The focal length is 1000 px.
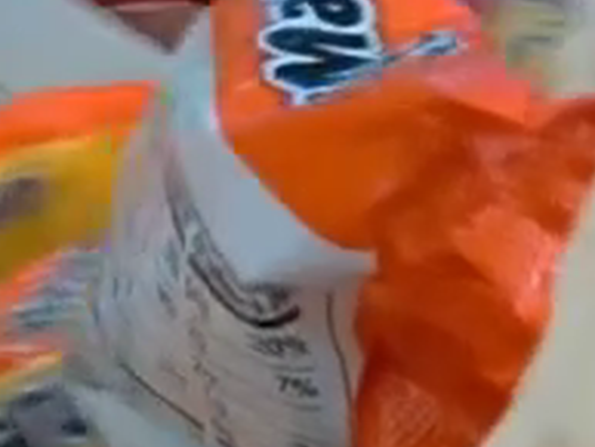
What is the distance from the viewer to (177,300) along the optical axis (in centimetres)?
9.1

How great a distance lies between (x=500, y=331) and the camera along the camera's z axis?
77 mm

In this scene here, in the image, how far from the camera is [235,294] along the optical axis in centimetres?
8.4

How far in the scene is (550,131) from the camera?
0.253 feet

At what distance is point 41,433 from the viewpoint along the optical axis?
0.178m

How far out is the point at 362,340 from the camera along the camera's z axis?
8.1 cm

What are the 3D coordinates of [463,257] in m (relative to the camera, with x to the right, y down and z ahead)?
(0.012, 0.003, 0.076)

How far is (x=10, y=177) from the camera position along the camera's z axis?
208 millimetres

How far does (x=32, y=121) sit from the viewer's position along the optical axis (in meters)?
0.213

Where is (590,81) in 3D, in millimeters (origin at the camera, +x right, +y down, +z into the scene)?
(140, -66, 491)

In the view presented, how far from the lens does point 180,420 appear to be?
0.324 ft

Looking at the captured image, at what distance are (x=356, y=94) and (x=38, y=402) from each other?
11.9 centimetres

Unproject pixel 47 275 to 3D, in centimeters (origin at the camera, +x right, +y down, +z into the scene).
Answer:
(-5.1, 1.1, 20.1)
